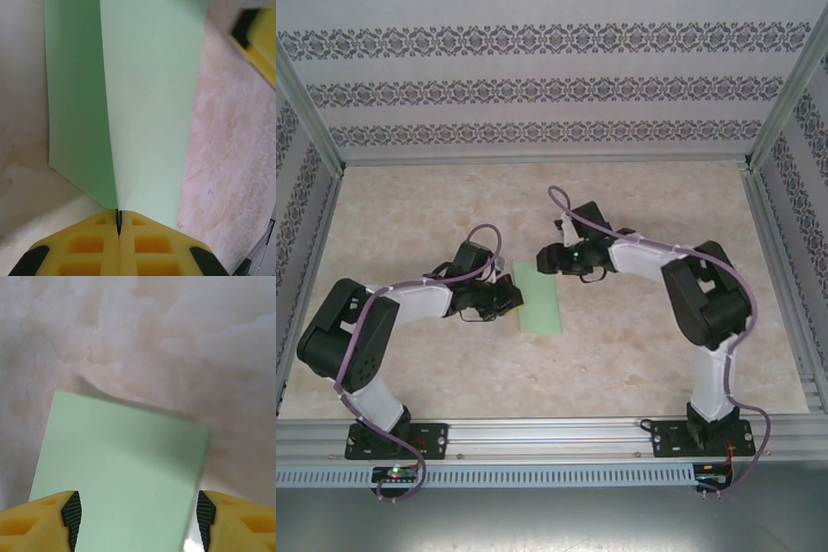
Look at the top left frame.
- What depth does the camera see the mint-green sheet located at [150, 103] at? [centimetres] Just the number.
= 12.1
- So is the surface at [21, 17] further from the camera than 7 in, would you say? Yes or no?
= no
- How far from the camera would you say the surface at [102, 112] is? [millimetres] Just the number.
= 97
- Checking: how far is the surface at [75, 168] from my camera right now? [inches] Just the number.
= 3.7
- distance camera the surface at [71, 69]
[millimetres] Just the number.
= 80
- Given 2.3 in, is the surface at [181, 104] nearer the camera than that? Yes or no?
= no
